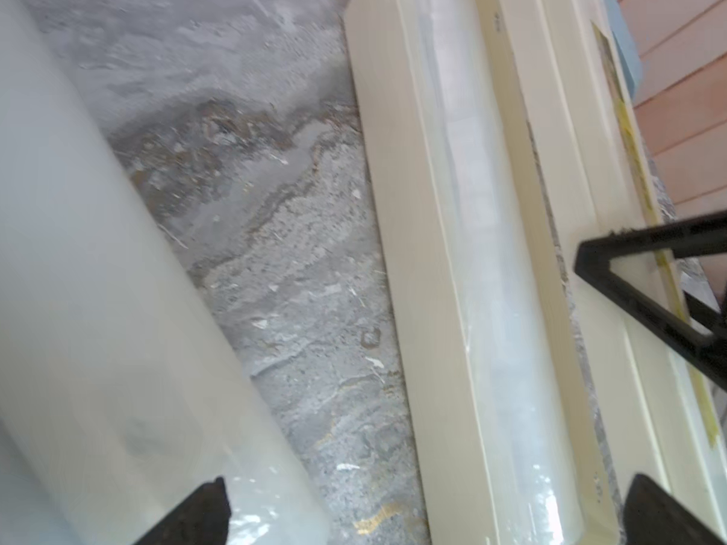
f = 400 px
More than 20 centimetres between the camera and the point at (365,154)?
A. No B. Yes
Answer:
B
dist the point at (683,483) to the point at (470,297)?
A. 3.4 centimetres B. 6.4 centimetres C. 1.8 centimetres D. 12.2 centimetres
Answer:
D
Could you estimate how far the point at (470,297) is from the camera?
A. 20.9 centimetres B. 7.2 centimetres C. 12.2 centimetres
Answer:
A
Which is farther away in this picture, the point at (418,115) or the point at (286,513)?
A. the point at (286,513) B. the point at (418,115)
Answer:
B
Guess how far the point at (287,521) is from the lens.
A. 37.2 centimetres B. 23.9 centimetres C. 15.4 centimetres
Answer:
C
